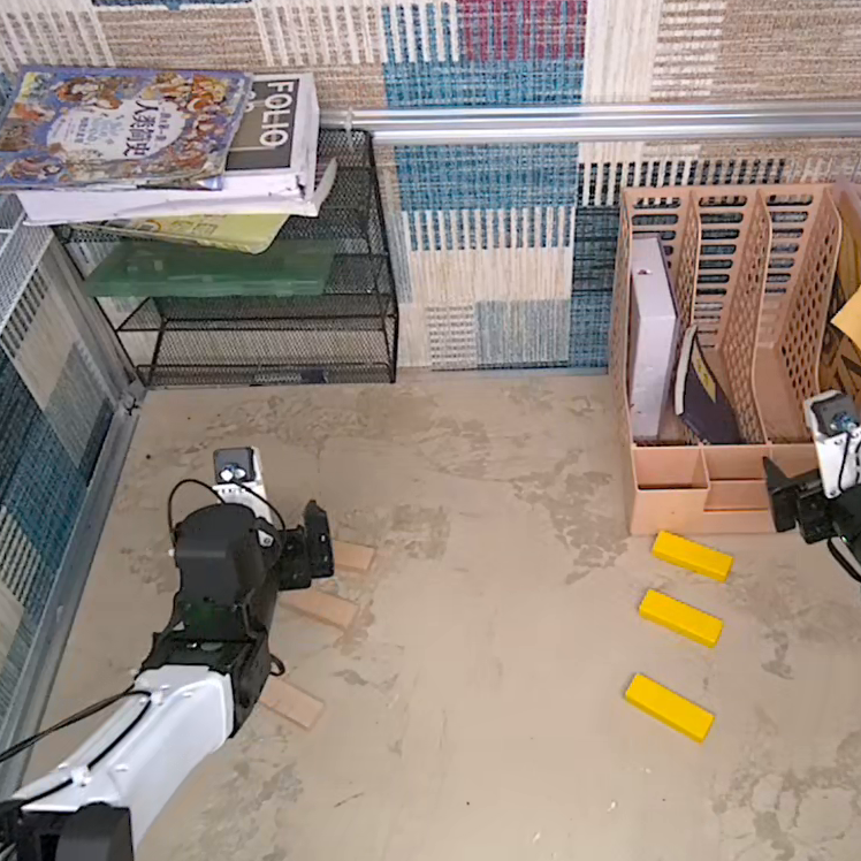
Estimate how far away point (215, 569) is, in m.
0.663
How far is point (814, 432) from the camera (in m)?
0.788
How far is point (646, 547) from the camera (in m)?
1.044
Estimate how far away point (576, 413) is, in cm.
119.1
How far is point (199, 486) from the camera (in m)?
0.721
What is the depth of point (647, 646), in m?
0.968
